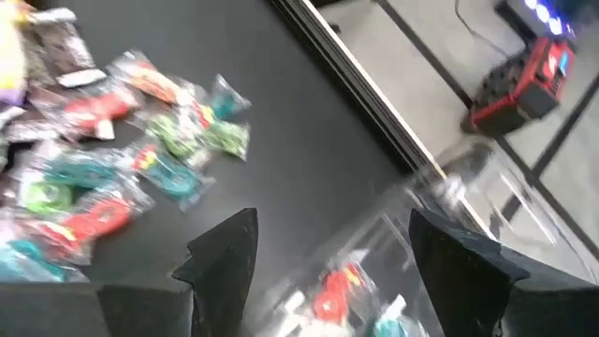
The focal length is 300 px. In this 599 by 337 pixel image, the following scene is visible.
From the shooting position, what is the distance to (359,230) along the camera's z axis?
11.91 inches

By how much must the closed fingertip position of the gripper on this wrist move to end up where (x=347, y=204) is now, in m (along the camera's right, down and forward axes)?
(0.033, 0.016, 0.199)

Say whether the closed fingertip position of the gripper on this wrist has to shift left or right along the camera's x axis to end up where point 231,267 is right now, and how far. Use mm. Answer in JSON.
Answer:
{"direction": "left", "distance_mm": 29}

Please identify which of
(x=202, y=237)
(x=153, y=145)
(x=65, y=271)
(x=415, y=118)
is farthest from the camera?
(x=415, y=118)

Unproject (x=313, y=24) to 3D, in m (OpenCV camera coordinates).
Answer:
(0.010, -0.169, 0.355)

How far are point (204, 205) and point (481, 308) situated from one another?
0.232 meters

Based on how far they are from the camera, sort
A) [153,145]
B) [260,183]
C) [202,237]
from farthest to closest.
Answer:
[260,183], [153,145], [202,237]

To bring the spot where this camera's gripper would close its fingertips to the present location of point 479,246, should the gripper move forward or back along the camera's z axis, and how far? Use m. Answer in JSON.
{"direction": "back", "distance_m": 0.034}

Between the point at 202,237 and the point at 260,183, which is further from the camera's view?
the point at 260,183

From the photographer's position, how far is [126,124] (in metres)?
0.259

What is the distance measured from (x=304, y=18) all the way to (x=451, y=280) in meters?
0.344

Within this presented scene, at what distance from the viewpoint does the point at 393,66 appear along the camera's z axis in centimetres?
156.4

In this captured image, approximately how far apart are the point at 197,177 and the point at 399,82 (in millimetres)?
1470

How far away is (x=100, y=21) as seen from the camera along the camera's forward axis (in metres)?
0.284

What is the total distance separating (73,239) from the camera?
0.214m

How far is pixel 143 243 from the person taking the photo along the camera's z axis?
0.240 m

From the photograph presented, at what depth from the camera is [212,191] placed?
26.9 centimetres

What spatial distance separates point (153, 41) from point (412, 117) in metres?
1.378

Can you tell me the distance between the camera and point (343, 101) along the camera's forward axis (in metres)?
0.347

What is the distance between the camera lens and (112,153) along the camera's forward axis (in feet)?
0.807

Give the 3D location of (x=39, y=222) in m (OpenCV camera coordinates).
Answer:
(-0.187, 0.037, 0.213)

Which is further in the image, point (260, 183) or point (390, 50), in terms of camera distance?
point (390, 50)

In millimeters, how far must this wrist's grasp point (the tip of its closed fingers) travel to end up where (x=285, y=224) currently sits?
178

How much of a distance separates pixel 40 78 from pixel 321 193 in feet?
0.848

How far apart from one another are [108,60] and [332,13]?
4.897 feet

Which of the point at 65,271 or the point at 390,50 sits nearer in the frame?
the point at 65,271

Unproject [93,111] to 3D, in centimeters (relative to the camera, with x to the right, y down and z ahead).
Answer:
(-17.2, -4.7, 24.6)
